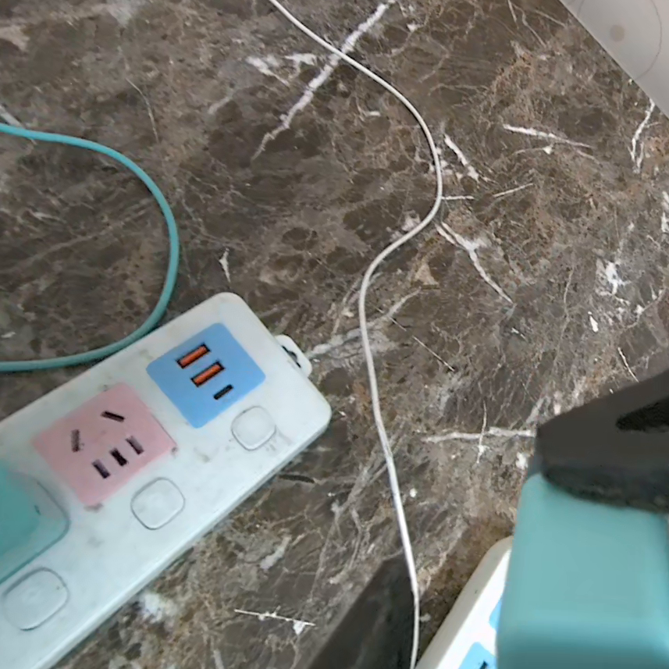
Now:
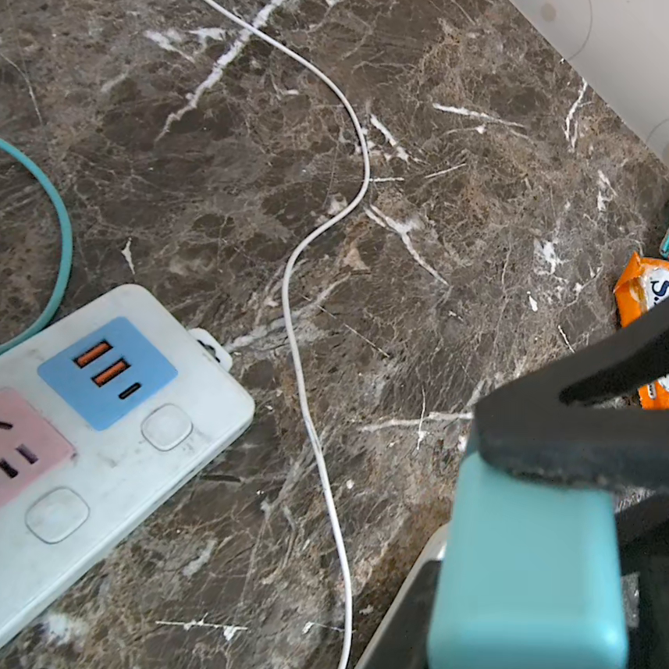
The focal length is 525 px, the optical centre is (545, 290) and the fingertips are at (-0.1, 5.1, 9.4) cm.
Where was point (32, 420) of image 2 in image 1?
[140, 414]
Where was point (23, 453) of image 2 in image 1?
[132, 444]
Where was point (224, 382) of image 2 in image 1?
[304, 387]
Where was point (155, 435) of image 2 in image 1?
[243, 434]
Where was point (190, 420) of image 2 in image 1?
[274, 422]
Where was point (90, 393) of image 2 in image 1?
[189, 392]
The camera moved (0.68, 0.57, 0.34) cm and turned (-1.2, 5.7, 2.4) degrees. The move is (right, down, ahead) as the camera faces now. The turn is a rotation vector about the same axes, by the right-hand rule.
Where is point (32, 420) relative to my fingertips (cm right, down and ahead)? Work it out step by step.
Same point in image 1: (140, 414)
Lens distortion: small
Corrected for the turn = (140, 414) rotated by (1.2, -5.7, -2.4) degrees = (58, 432)
Parallax in x = 58 - 32 = 26 px
Pixels from centre = 58 - 545 = -487 px
Depth = (focal length × move right - pixels from centre × move ahead) / parallax = (525 × 0.68 - (-487) × 0.34) / 26 = (357 - (-165.58)) / 26 = 522.58 / 26 = 20.1 cm
Right of the camera ≈ -19.7 cm
Down from the camera ≈ 4.7 cm
From the fingertips = (right, down, depth) - fingertips = (-19.7, 4.7, 20.1) - (-0.1, 5.1, 9.4) = (-19.6, -0.4, 10.7) cm
Between the fingers? no
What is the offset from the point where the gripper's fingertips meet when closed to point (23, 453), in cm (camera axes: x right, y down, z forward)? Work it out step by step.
Same point in image 1: (132, 444)
Lens distortion: small
Corrected for the turn = (132, 444) rotated by (1.2, -5.7, -2.4) degrees = (51, 465)
Parallax in x = 51 - 23 = 28 px
Pixels from centre = 51 - 545 = -494 px
Depth = (focal length × move right - pixels from centre × move ahead) / parallax = (525 × 0.68 - (-494) × 0.34) / 28 = (357 - (-167.96)) / 28 = 524.96 / 28 = 18.7 cm
Right of the camera ≈ -18.7 cm
Down from the camera ≈ 5.5 cm
From the fingertips = (right, down, depth) - fingertips = (-18.7, 5.5, 18.7) - (-0.1, 5.1, 9.4) = (-18.6, 0.4, 9.3) cm
Between the fingers? no
